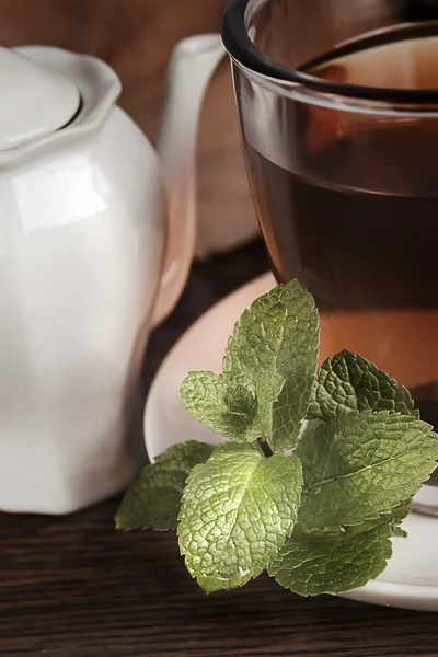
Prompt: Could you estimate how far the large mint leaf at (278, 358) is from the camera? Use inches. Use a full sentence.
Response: Relative to the camera, the large mint leaf at (278, 358) sits at a depth of 13.3 inches.

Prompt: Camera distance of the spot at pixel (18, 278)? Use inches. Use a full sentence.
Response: The spot at pixel (18, 278) lies at roughly 13.7 inches from the camera.

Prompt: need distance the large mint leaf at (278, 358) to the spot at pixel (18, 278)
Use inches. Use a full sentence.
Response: The large mint leaf at (278, 358) and the spot at pixel (18, 278) are 2.5 inches apart.

